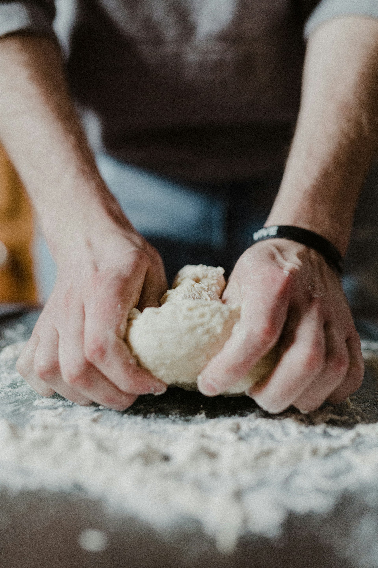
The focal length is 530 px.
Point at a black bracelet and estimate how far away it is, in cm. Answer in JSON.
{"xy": [305, 241], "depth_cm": 42.7}
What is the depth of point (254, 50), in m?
0.594
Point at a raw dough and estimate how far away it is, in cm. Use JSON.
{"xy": [189, 331], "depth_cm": 35.8}
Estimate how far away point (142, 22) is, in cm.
59.2
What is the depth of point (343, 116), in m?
0.494
